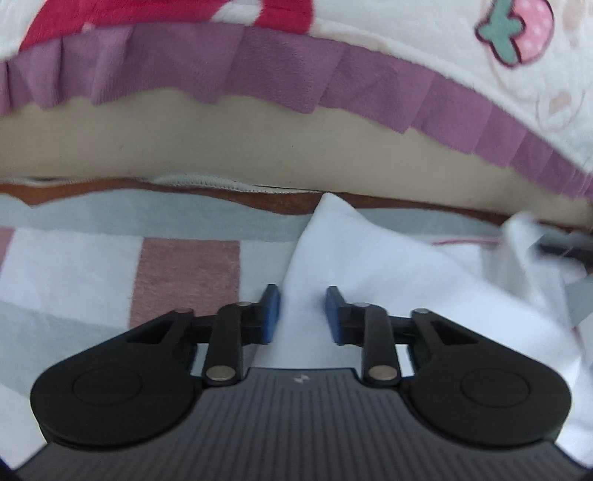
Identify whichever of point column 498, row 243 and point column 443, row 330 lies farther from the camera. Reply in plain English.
Checking point column 498, row 243 against point column 443, row 330, the farther from the camera turns out to be point column 498, row 243.
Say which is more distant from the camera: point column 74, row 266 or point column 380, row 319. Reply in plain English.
For point column 74, row 266 versus point column 380, row 319, the deeper object is point column 74, row 266.
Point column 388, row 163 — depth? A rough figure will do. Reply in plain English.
In this image, the depth of point column 388, row 163 is roughly 20 cm.
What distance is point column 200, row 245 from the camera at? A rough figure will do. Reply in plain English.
Relative to the camera, point column 200, row 245 sits at a depth of 18 cm.
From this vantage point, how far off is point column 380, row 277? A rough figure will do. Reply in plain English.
The estimated depth of point column 380, row 277 from the camera is 17 cm.
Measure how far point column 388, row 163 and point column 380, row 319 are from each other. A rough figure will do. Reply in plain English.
From point column 388, row 163 to point column 380, row 319 it is 15 cm.
